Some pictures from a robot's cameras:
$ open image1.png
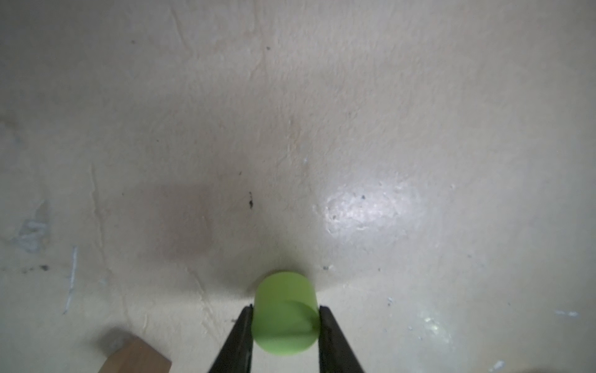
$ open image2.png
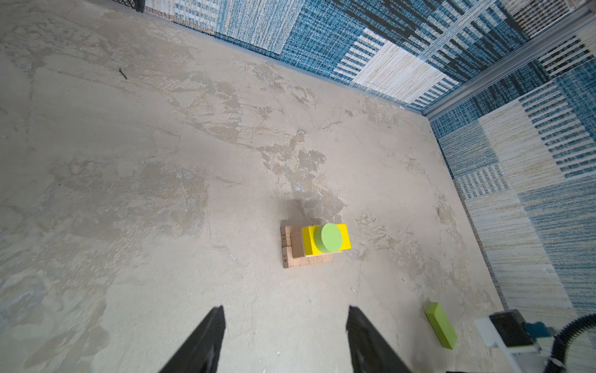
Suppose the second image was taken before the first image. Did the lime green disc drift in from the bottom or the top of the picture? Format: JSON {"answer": "the top"}
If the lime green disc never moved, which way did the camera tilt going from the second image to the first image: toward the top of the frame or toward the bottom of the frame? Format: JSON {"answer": "toward the top of the frame"}
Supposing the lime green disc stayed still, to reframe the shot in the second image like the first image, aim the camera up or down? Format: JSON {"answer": "up"}
